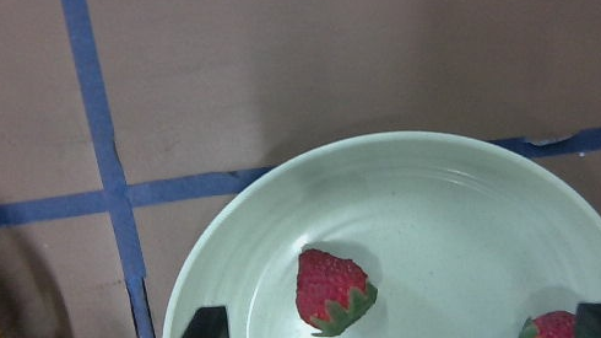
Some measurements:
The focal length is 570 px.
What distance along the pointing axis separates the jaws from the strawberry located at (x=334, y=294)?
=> The strawberry located at (x=334, y=294): 5.8 cm.
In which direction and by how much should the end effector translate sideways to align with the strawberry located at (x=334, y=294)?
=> Looks like 2.2 cm to the left.
